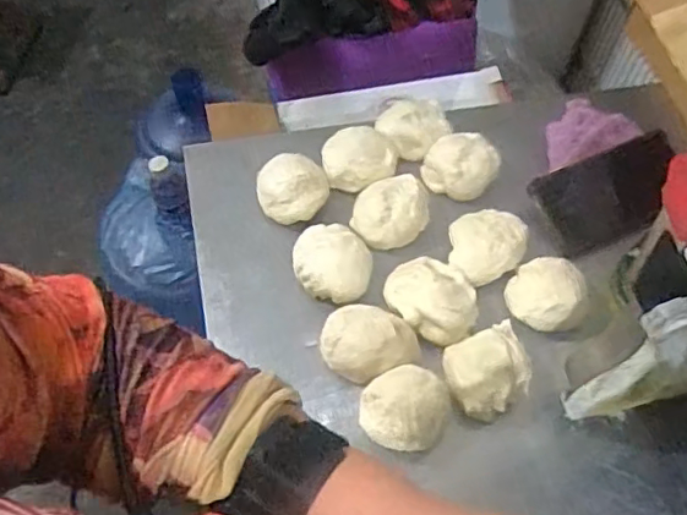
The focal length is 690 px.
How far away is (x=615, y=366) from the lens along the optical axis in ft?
1.651

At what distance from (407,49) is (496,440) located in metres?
0.648

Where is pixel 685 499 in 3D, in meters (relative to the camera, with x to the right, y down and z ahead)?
(0.265, 0.188, 0.540)

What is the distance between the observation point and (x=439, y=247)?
634mm

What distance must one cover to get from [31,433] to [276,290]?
0.356 m

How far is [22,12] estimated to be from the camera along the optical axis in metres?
1.753

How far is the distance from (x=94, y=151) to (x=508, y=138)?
130.2cm

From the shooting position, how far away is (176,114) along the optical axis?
1223 mm

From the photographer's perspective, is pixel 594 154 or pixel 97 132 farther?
pixel 97 132

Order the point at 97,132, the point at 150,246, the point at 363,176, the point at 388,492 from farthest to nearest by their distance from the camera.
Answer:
the point at 97,132
the point at 150,246
the point at 363,176
the point at 388,492

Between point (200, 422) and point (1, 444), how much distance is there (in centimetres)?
8.3

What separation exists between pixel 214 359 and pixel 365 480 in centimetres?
9.7

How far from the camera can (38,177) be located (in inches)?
71.08

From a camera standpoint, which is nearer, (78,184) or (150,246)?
(150,246)

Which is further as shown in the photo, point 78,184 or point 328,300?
point 78,184

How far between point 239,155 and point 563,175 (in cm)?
32.3

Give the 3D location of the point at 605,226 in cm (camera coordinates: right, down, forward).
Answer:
(27.0, -3.1, 71.9)

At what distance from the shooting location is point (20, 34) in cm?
176.8

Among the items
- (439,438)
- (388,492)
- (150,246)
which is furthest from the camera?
(150,246)

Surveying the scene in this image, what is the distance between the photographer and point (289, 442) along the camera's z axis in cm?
31.8

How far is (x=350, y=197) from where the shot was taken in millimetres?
678

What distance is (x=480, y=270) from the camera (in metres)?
0.611

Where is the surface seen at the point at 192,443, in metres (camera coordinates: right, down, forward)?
(-0.069, 0.085, 0.313)
